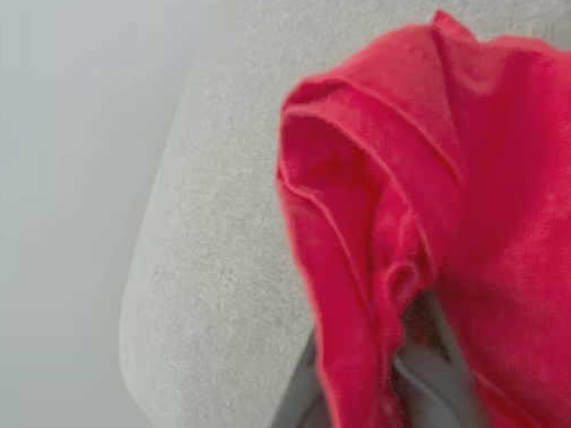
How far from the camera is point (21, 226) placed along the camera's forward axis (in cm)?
76.4

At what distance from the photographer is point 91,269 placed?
2.588 ft

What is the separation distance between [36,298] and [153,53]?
0.43 metres

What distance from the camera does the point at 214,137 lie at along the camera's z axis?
405 mm

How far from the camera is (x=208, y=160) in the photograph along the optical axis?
0.40m

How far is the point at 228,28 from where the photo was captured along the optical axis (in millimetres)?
483

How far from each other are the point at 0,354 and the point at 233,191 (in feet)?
1.92

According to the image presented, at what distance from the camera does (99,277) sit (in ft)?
2.59

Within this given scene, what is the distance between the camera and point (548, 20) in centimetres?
16.2

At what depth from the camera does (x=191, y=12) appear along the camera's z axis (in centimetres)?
102.6

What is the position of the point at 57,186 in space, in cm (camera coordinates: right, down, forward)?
(-29.6, -3.4, 78.4)

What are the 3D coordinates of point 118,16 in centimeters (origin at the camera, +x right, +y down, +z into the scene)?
(-26.3, -31.6, 95.4)

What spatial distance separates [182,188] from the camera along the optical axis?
1.412 ft

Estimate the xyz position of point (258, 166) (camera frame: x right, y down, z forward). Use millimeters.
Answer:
(-14, -26, 315)
